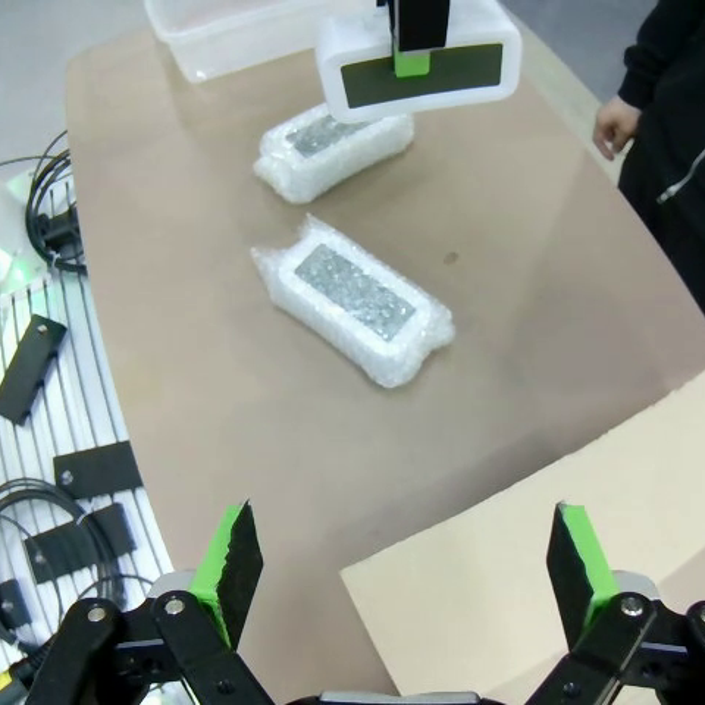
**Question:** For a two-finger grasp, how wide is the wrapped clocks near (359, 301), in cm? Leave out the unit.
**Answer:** 8.2

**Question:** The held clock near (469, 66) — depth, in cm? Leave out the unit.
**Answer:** 30.9

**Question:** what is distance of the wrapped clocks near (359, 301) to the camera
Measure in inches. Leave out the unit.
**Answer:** 17.8

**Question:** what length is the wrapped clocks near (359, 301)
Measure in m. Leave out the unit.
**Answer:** 0.157

